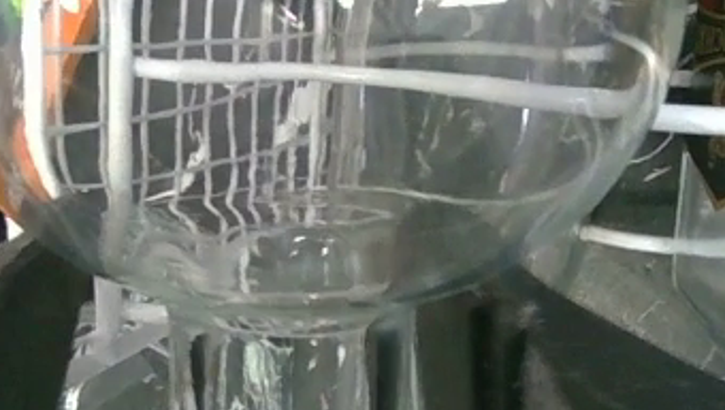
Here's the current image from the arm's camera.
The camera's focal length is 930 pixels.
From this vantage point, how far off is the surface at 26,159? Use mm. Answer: Roughly 96 millimetres.
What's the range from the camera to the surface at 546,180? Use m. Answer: Roughly 0.102 metres.
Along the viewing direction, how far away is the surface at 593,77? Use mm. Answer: Roughly 99 millimetres.
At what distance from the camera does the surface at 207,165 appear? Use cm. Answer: Roughly 9.4 centimetres.
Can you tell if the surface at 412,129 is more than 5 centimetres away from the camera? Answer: Yes.
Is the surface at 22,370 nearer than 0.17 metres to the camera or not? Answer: Yes.
